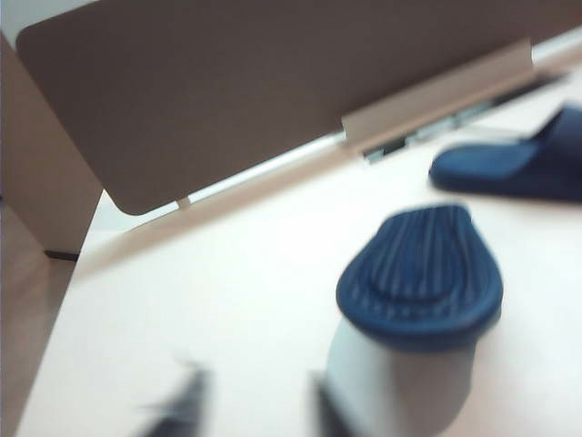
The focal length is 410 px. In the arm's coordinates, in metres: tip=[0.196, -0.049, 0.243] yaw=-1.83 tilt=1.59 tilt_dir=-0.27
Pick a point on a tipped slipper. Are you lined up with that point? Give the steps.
Tipped slipper: pixel (418, 274)
Spot straight below the gripper: below the picture
Gap right in the picture ~ 0.053 m
Gap up in the picture ~ 0.167 m
Picture right, in the arm's axes = (cos(yaw), sin(yaw)) = (cos(-1.83), sin(-1.83)) = (-0.256, -0.967)
Picture up, in the arm's axes = (-sin(yaw), cos(yaw)) = (0.967, -0.256)
Move = gap right * picture right + gap up * picture up = 0.053 * (-0.256, -0.967) + 0.167 * (0.967, -0.256) = (0.148, -0.094) m
New position = tip + move = (0.196, -0.049) + (0.148, -0.094) = (0.344, -0.143) m
Length of the move = sqrt(0.148**2 + (-0.094)**2) = 0.175 m
Lined up (within 0.02 m)? 0.175 >= 0.02, so no
